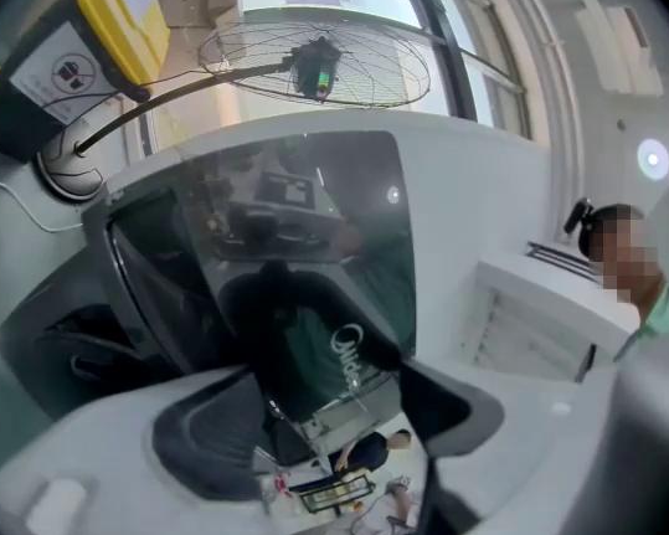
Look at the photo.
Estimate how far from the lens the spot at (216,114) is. 72.5 cm
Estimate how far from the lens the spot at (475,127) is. 97.9 cm
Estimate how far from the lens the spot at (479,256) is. 143.3 cm
